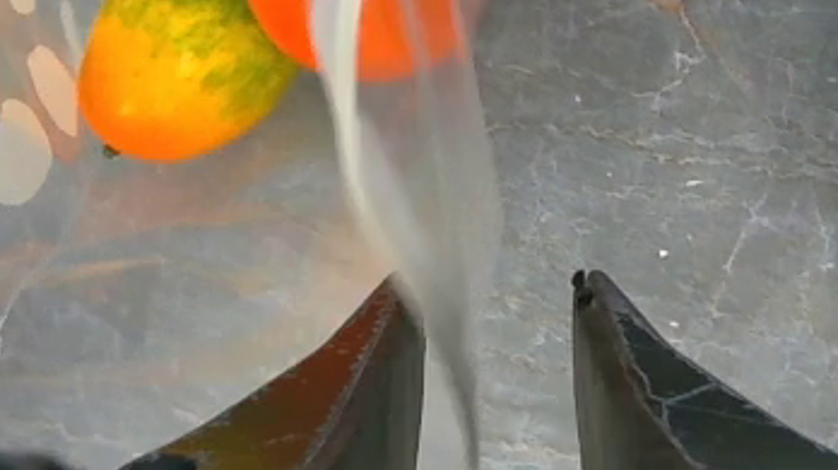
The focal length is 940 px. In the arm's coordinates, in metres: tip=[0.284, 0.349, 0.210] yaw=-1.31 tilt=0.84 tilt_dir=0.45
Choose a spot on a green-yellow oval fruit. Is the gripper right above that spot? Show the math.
Green-yellow oval fruit: pixel (184, 71)
Where the gripper would land: (611, 188)
Offset right in the image ≈ -0.122 m
Offset up in the image ≈ 0.040 m
Image right, in the arm's axes = (cos(yaw), sin(yaw)) = (cos(-1.31), sin(-1.31)) = (0.258, -0.966)
Image up, in the arm's axes = (-sin(yaw), cos(yaw)) = (0.966, 0.258)
Move = offset right × image right + offset up × image up = -0.122 × (0.258, -0.966) + 0.040 × (0.966, 0.258) = (0.007, 0.128) m
New position = tip + move = (0.284, 0.349) + (0.007, 0.128) = (0.291, 0.477) m
Distance to move = √(0.007² + 0.128²) = 0.128 m
Lined up (within 0.02 m)? 0.128 ≥ 0.02, so no
